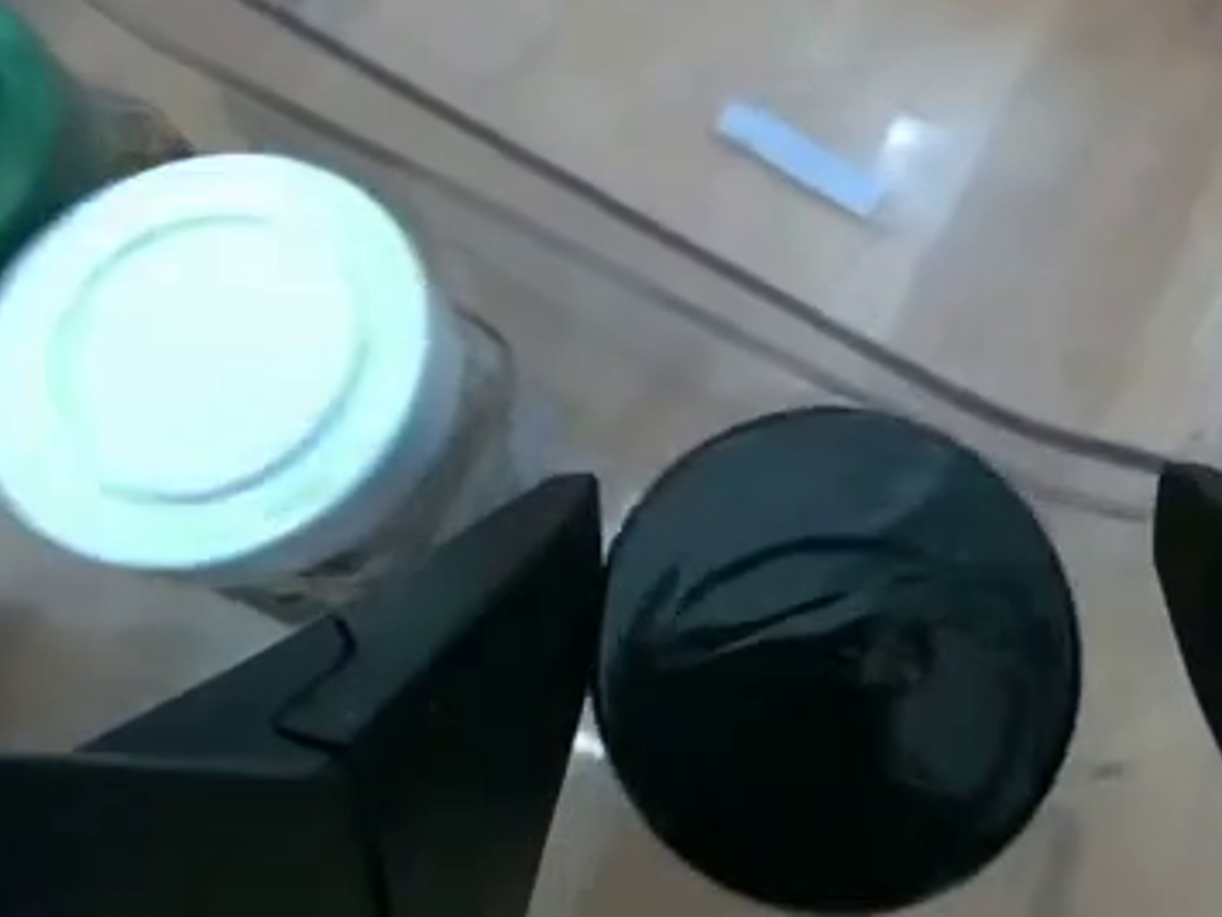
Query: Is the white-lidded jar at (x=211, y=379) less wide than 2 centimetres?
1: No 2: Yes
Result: 1
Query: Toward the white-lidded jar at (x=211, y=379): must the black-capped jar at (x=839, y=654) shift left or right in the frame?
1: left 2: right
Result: 1
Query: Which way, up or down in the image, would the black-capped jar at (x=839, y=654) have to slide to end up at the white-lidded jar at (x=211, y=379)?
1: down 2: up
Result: 2
